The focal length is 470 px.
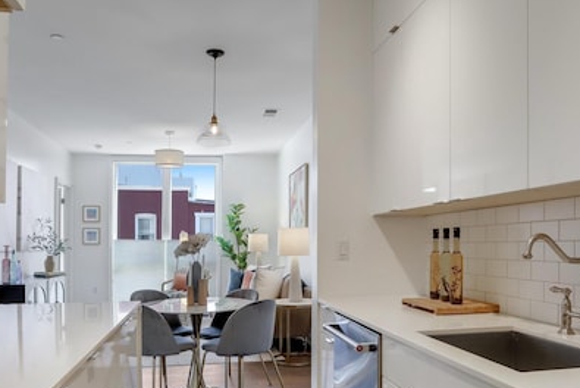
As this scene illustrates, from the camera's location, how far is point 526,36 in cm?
151

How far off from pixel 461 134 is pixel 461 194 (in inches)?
9.1

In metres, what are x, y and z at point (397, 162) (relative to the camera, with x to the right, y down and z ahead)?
(0.53, -0.15, 2.38)

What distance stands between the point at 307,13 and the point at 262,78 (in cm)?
125

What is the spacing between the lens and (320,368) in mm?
2528

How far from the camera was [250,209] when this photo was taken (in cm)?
801

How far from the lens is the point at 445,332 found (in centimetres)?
163

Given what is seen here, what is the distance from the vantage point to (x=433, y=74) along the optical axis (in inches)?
81.9

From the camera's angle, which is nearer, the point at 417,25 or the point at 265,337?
the point at 417,25

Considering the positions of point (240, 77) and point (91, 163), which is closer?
point (240, 77)

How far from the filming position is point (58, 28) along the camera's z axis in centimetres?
344

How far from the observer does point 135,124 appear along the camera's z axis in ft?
19.9

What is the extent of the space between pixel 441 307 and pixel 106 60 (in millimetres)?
3386

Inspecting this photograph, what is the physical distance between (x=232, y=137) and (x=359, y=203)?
4375 millimetres

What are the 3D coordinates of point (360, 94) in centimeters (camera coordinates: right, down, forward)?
(40, -55, 276)

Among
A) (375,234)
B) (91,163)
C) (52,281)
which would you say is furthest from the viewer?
(91,163)

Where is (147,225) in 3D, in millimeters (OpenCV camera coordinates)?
(-2461, 561, 8145)

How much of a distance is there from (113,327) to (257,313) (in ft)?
5.09

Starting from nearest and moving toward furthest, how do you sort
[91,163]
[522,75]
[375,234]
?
[522,75] → [375,234] → [91,163]

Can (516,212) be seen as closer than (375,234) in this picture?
Yes

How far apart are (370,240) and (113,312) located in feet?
4.58

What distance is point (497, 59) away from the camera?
1660mm

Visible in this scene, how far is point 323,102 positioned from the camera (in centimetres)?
270
